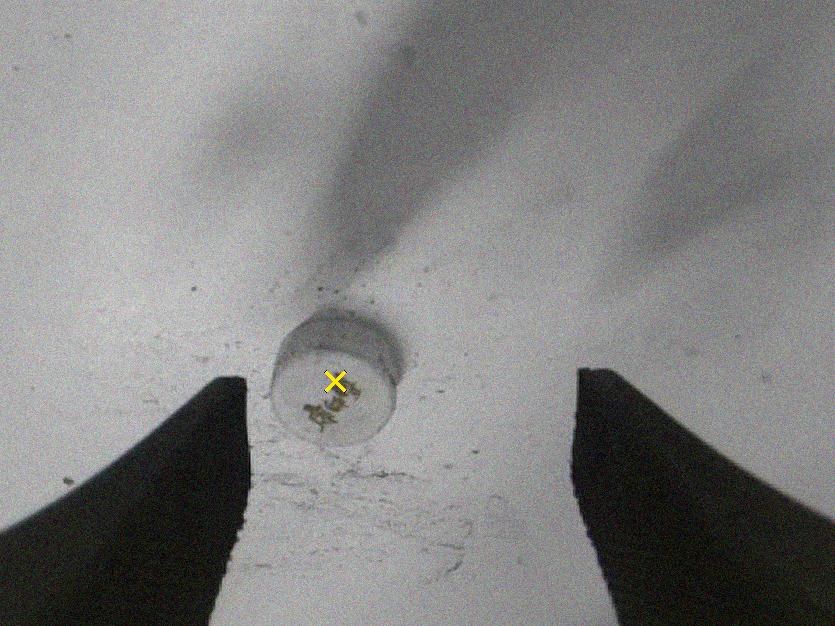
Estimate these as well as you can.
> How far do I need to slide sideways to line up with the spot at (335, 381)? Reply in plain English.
The horizontal offset in the image from the tool tip to the spot at (335, 381) is 0.7 inches left.
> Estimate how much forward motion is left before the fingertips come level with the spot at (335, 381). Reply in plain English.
In the pointing direction, the distance still to close between the jaws and the spot at (335, 381) is 0.8 inches.
